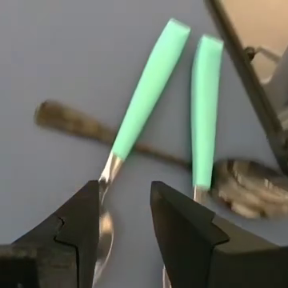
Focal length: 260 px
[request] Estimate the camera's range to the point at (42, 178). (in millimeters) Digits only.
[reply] 143
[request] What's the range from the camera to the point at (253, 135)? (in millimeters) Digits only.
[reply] 199
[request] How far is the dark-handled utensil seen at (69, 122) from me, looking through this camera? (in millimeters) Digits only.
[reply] 156
